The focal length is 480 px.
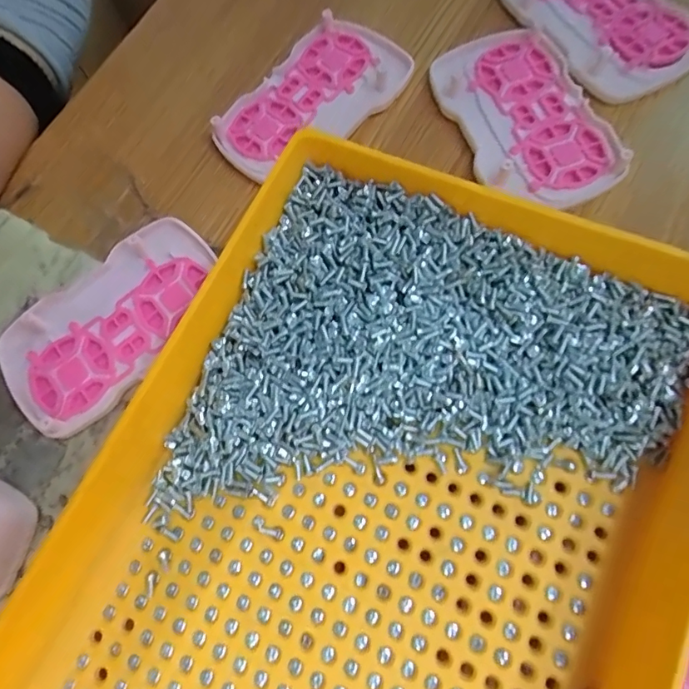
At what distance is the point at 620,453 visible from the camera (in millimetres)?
141

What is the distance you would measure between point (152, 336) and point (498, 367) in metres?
0.124

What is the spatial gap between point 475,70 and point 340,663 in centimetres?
22.8

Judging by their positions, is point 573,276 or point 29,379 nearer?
point 573,276

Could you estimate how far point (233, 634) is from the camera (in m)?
0.138

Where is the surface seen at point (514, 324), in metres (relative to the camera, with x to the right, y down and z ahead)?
(0.052, -0.006, 0.146)

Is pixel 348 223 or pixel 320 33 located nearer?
pixel 348 223

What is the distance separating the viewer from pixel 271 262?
0.157 meters

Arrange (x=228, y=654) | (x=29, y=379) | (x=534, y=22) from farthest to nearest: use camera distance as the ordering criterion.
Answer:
(x=534, y=22), (x=29, y=379), (x=228, y=654)

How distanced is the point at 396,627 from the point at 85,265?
0.176 meters

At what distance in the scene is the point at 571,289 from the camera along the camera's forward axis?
15.1cm

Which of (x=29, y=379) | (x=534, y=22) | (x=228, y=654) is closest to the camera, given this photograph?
(x=228, y=654)

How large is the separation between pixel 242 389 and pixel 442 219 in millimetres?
84

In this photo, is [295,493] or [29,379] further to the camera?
[29,379]

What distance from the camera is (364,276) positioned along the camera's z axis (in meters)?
0.152

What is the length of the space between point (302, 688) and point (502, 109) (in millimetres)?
218

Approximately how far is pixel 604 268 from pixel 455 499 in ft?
0.277

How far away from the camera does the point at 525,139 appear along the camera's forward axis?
0.635ft

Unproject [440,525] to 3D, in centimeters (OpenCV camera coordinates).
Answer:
(2.8, 5.4, 14.2)

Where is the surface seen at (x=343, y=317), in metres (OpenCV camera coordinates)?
(0.000, -0.009, 0.151)

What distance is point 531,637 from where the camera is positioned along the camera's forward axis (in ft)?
0.430

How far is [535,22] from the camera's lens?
20.6 cm

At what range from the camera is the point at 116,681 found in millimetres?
138
